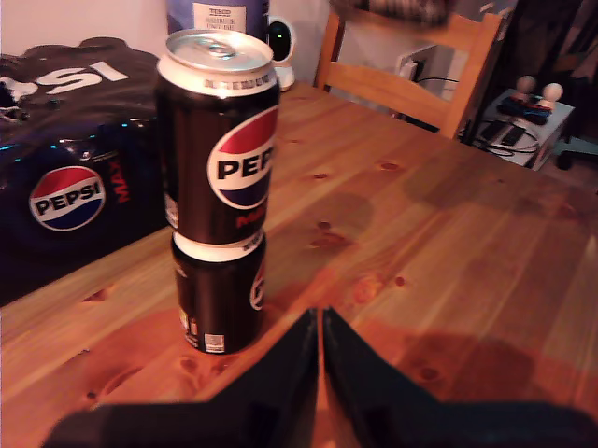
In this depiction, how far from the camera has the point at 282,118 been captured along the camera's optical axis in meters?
0.695

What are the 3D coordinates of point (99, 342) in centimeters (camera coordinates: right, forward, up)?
(-16.2, 33.4, -8.9)

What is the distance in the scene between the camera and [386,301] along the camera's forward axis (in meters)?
0.398

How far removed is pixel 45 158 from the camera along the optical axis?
0.333m

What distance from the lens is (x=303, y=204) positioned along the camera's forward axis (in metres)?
0.508

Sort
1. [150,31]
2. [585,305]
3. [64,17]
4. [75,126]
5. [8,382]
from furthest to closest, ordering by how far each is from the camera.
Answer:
[150,31] > [64,17] > [585,305] > [75,126] > [8,382]

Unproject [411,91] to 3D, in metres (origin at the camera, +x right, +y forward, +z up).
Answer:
(0.200, 0.799, 0.259)

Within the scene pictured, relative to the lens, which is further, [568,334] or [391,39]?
[391,39]

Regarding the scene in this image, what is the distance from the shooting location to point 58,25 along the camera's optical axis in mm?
537

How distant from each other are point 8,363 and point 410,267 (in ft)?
1.169

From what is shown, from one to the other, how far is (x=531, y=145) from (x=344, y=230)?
130.8cm

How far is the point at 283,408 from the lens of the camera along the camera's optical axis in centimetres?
7.8

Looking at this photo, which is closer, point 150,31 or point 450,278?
point 450,278

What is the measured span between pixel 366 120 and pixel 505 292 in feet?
1.303

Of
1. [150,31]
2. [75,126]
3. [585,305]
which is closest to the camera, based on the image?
[75,126]

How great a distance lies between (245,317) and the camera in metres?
0.312

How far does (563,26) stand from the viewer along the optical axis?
249.7 centimetres

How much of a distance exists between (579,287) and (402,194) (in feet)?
0.717

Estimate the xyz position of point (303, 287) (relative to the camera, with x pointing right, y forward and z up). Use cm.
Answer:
(-0.2, 40.1, -5.6)

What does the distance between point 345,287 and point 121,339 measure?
200 mm

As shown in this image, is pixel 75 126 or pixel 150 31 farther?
pixel 150 31

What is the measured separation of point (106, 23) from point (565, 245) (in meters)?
0.657

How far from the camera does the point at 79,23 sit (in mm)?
557
